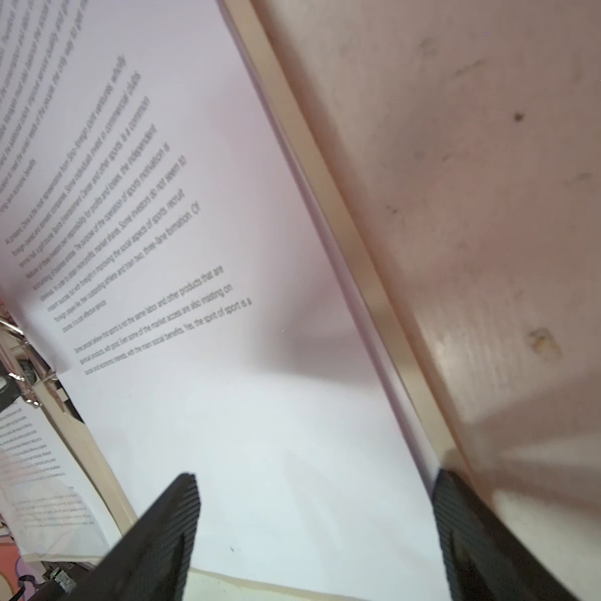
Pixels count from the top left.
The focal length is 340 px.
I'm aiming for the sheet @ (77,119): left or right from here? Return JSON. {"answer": "left"}
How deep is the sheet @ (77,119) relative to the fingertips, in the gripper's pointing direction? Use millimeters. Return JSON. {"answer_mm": 75}
